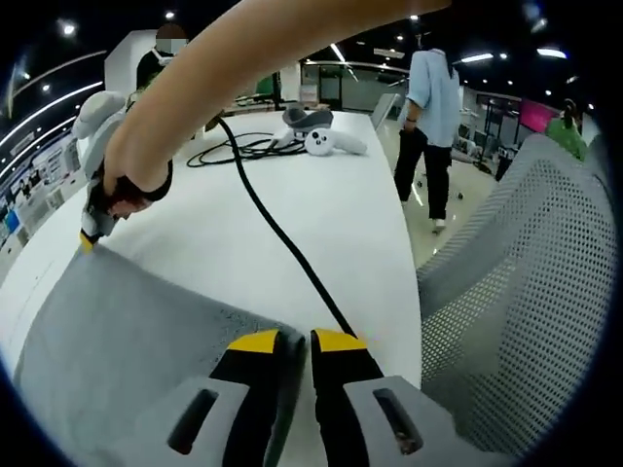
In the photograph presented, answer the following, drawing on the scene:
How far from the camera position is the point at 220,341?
0.12 meters

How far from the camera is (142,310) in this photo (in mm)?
132

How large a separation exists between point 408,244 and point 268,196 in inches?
7.50

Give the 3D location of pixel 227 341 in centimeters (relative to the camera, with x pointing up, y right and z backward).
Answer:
(-7.3, -5.4, -12.3)

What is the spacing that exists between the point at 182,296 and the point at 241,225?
0.11 m

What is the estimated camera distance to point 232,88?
0.09m

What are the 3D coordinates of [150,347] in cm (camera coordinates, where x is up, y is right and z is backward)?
(-8.6, -11.9, -10.8)

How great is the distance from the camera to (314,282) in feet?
0.54

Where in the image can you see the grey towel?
(136, 350)

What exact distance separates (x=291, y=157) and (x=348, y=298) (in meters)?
0.34

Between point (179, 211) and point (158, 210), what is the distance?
0.170 feet

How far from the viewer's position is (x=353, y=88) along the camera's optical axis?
4656 millimetres

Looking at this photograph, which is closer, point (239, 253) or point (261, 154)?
point (239, 253)

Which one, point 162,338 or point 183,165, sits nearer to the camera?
point 162,338

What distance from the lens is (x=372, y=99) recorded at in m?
4.74

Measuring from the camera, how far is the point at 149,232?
0.22m

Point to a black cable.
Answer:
(285,241)

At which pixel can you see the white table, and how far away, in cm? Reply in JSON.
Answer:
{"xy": [321, 209], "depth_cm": 24.9}

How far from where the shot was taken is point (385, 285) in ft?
0.53

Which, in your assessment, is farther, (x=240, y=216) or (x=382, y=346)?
(x=240, y=216)
